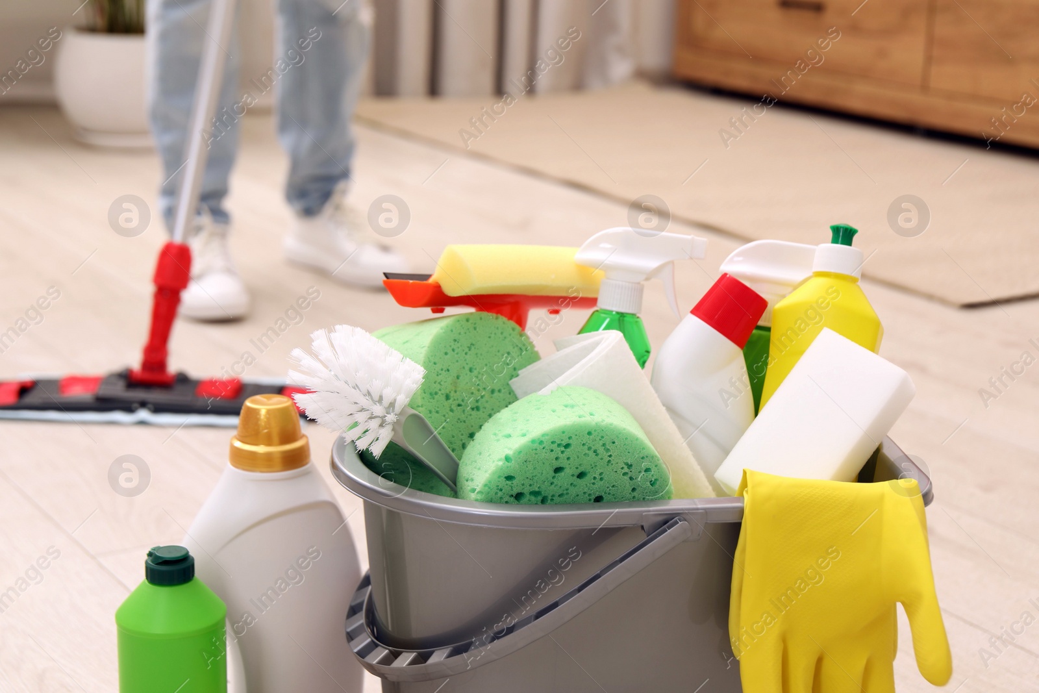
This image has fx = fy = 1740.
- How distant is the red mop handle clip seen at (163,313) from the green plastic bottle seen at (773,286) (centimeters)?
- 81.7 centimeters
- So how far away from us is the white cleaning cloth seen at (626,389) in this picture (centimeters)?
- 116.1 centimeters
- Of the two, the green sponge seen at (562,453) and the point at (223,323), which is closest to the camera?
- the green sponge seen at (562,453)
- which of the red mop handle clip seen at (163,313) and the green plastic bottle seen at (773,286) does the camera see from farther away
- the red mop handle clip
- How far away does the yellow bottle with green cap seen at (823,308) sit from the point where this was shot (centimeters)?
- 119.6 centimeters
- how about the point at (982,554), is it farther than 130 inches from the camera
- no
